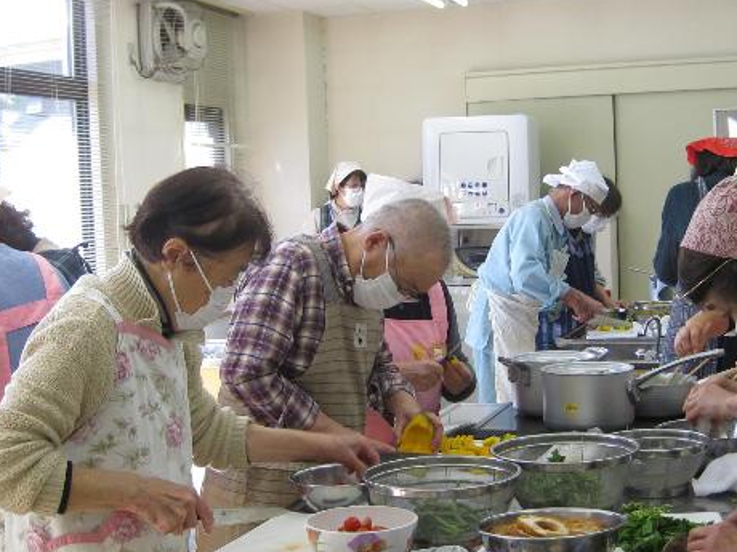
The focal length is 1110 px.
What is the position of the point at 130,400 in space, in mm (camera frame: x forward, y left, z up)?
(1869, 396, -209)

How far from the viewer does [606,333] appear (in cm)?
470

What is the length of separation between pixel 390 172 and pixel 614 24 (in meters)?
1.79

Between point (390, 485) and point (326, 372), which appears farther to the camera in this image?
point (326, 372)

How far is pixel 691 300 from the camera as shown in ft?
5.43

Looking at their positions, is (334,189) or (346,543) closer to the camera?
(346,543)

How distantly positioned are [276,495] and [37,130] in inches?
146

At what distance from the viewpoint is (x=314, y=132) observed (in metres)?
7.57

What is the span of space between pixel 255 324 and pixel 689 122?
525 centimetres

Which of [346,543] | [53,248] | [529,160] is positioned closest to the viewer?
[346,543]

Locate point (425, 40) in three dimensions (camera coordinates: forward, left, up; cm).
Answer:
(753, -39, 160)

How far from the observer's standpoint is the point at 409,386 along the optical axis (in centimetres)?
277

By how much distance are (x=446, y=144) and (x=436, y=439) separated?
4.61 meters

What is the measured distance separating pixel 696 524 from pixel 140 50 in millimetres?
4980

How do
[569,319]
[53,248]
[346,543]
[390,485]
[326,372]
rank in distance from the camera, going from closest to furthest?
[346,543] < [390,485] < [326,372] < [53,248] < [569,319]

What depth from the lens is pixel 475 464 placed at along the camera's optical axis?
2.12 m

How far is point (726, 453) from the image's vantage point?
7.63ft

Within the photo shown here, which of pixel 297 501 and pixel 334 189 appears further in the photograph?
pixel 334 189

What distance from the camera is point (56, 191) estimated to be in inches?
225

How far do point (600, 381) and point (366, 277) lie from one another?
27.8 inches

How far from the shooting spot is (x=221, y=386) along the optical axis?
2.51m

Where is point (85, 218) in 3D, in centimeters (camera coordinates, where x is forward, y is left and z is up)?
(593, 149, 30)

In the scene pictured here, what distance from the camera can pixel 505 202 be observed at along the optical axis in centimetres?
687
